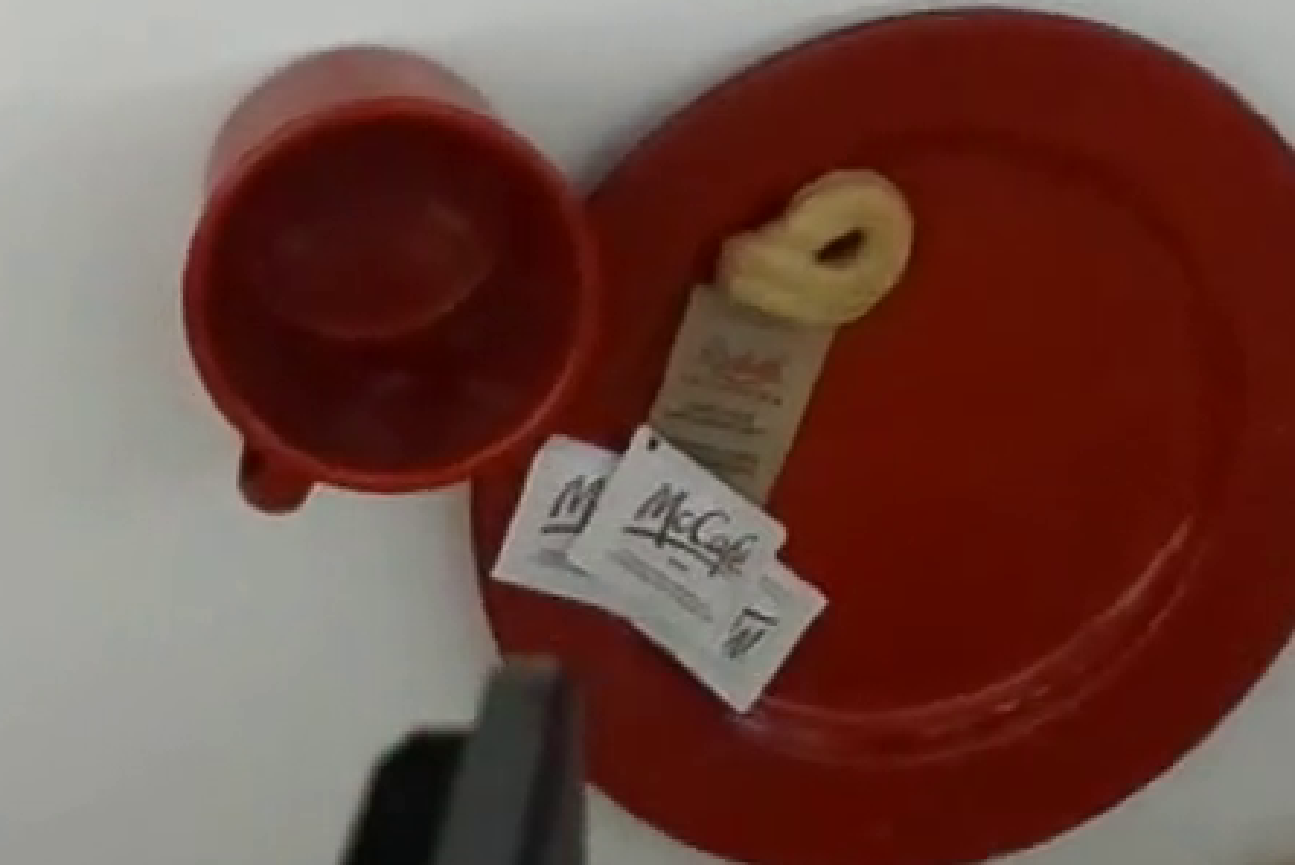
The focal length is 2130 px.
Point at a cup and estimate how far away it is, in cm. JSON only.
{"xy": [397, 251], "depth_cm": 53.7}
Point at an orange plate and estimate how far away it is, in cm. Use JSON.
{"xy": [1069, 476], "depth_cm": 60.5}
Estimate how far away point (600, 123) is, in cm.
54.5
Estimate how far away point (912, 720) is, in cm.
62.6
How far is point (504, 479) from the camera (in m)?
0.56
